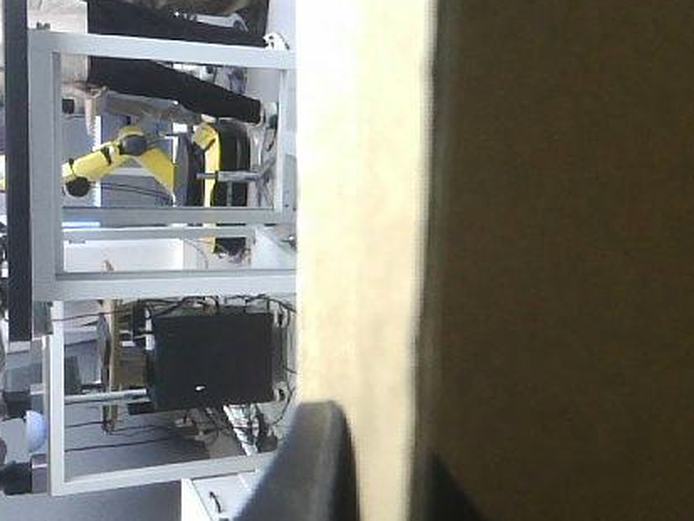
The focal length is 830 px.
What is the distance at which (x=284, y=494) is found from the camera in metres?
0.09

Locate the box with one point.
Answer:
(661, 221)

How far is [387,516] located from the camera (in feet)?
0.29

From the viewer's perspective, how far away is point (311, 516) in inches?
3.41

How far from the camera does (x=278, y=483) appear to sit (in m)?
0.09

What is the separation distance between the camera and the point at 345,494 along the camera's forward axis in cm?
10.0

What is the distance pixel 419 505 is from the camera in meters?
0.09
